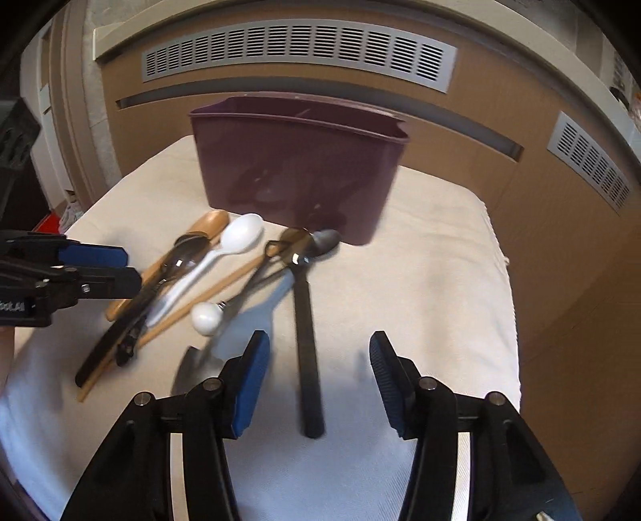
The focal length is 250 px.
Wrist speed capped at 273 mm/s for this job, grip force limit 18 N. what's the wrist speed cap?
273 mm/s

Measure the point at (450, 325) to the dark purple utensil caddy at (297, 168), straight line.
16.8 cm

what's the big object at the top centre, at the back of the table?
A dark purple plastic bin

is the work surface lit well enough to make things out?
Yes, the surface is evenly lit and the things on it are clear.

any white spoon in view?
Yes, there is a white spoon in the pile of utensils.

